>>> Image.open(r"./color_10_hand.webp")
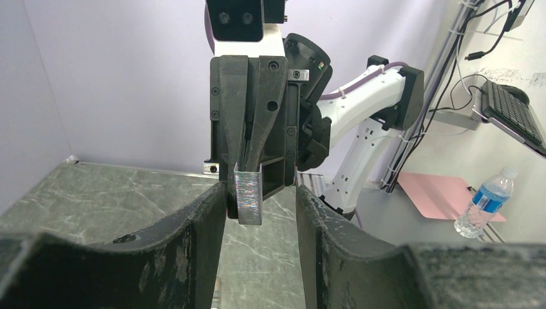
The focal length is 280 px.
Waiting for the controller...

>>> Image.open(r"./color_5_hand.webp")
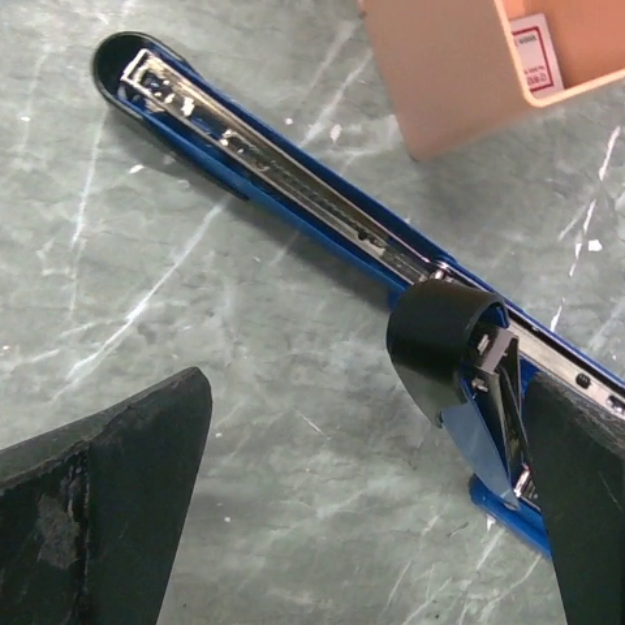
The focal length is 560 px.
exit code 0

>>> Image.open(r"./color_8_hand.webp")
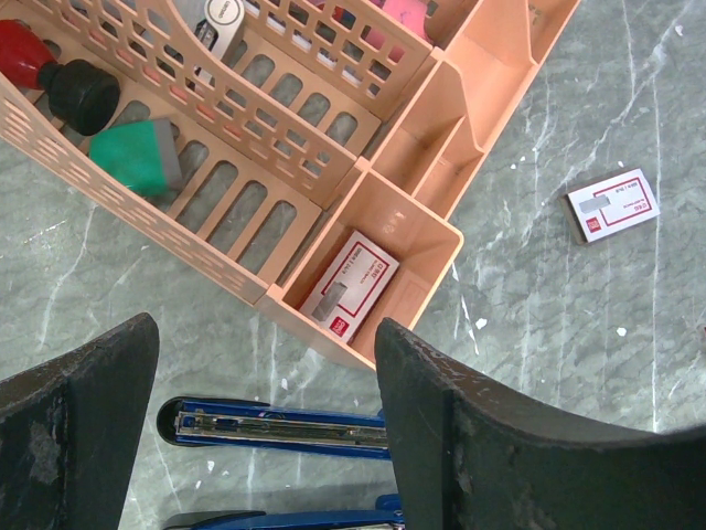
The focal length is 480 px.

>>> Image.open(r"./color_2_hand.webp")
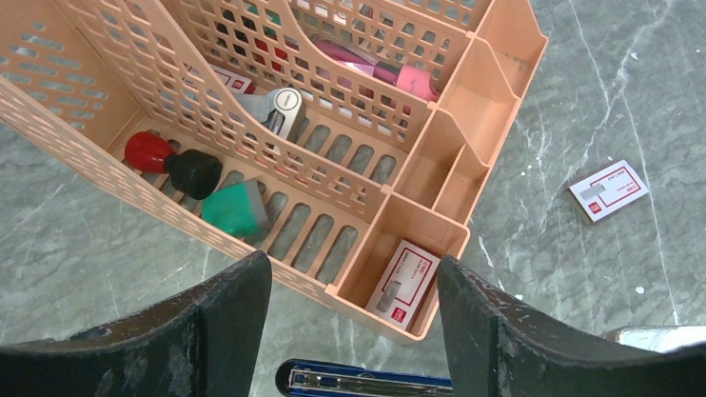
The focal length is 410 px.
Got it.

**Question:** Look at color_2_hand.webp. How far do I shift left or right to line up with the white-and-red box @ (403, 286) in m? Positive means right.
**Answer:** +0.032

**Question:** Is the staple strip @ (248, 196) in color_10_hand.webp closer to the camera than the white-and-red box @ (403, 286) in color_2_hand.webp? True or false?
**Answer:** True.

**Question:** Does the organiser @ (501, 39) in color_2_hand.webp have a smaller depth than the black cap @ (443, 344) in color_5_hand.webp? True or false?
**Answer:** False.

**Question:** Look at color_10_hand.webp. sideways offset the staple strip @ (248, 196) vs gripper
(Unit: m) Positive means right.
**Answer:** -0.007

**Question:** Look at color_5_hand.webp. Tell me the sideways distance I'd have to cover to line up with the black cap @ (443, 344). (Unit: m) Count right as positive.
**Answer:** +0.022

